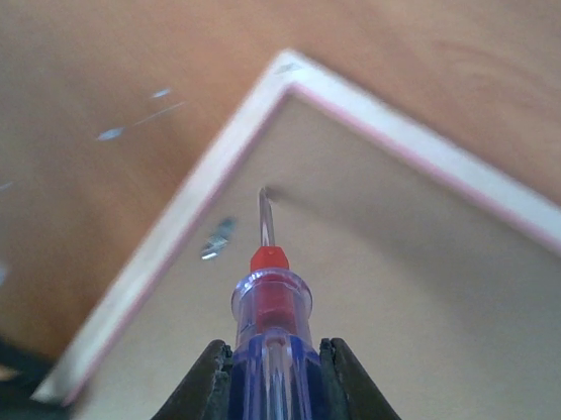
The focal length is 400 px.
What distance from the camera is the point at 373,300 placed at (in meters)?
0.203

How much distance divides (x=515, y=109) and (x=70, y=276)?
26.5 cm

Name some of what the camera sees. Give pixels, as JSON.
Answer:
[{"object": "clear blue-handled screwdriver", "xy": [269, 303]}]

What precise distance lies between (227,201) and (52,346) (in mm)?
126

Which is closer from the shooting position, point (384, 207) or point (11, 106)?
point (384, 207)

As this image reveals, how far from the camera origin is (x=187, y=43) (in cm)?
23.8

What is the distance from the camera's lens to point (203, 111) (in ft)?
0.755

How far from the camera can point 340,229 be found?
0.691ft

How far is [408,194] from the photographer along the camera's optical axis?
8.45 inches

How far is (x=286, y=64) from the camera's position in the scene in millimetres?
225

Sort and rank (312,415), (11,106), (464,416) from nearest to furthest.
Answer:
1. (312,415)
2. (464,416)
3. (11,106)

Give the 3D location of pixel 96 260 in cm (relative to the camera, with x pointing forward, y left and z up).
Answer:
(21.8, 10.3, -2.9)

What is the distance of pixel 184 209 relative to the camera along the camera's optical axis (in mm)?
213

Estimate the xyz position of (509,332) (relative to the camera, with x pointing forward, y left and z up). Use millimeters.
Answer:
(199, -115, -62)

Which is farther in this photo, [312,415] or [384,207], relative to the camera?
[384,207]

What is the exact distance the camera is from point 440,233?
0.210m

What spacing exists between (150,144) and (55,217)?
6.9cm
